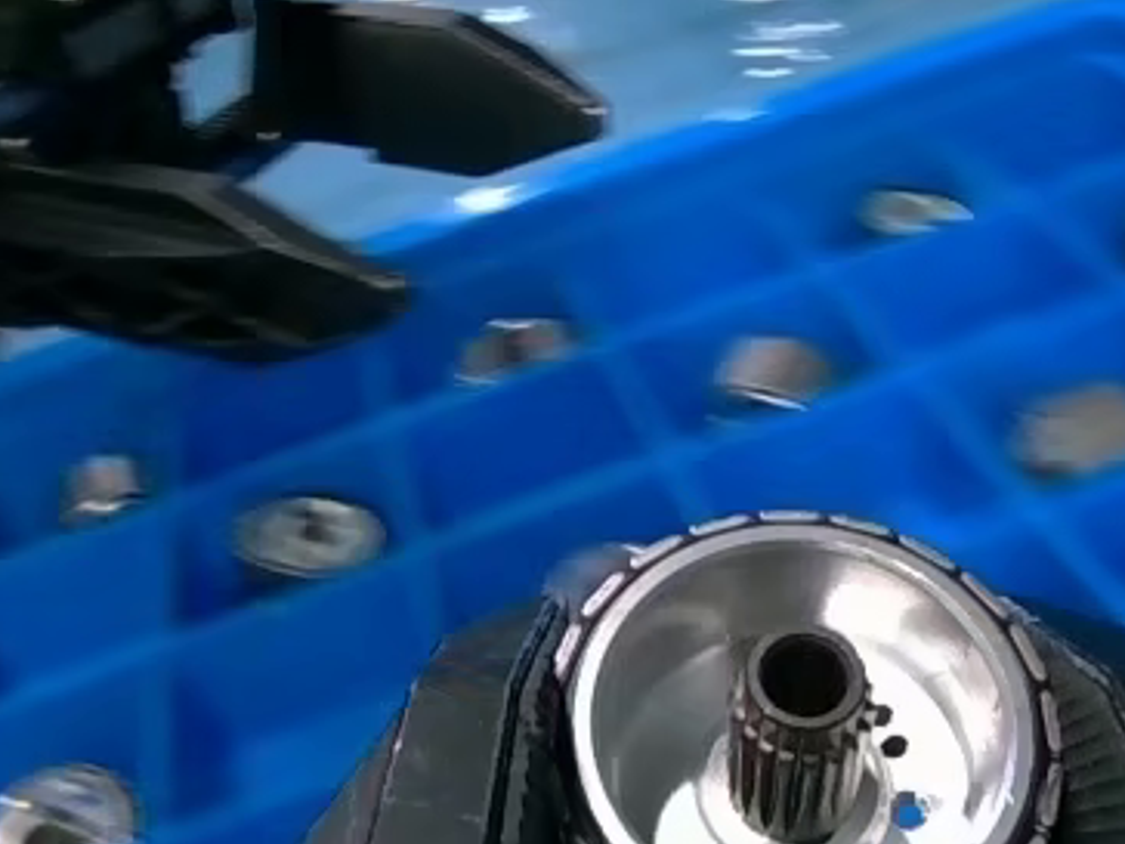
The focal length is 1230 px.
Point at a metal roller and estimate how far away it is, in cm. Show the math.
Pixel: (811, 774)
Edges: (574, 801), (1059, 770)
Apparent size = √((1059 − 574)² + (801 − 770)²) = 486 px
Physical size ≈ 3.2 cm
Distance from the camera = focal length × physical size / apparent size = 1230 × 3.2 / 486 = 8.1 cm
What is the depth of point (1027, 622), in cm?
8.5
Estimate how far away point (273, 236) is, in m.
0.155
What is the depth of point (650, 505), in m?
0.245
